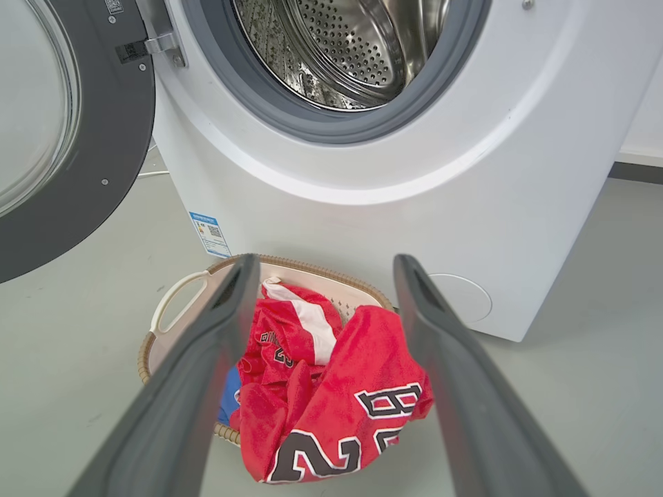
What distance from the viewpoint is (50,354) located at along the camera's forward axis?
606 mm

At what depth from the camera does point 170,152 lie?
54.9 cm

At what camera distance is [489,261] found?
43.8 cm

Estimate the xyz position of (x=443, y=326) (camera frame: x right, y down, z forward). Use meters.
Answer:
(0.026, 0.019, 0.081)

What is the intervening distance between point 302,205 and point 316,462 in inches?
13.02

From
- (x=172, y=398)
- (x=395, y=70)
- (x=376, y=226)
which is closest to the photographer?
(x=172, y=398)

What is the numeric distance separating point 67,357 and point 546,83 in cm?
81.8

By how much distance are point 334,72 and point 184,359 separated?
0.782 metres

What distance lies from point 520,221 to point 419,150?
0.452 ft

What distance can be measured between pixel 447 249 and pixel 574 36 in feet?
0.843

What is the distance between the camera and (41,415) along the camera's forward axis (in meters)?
0.521

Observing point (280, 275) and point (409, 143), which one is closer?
point (409, 143)

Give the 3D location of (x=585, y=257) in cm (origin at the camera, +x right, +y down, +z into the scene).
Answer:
(50.7, 1.7, 68.2)

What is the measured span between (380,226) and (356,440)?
0.876 feet

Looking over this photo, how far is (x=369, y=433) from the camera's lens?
306 mm

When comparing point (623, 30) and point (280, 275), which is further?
point (280, 275)

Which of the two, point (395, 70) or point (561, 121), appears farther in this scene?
point (395, 70)

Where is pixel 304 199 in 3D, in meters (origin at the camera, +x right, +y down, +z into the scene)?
(-0.039, -0.071, 0.492)

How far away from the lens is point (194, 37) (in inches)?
16.40

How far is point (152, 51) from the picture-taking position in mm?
409

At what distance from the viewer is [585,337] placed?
55.3 centimetres

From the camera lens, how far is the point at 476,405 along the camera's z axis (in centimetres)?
6.6

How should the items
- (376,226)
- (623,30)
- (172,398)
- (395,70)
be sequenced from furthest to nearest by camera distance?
(395,70)
(376,226)
(623,30)
(172,398)
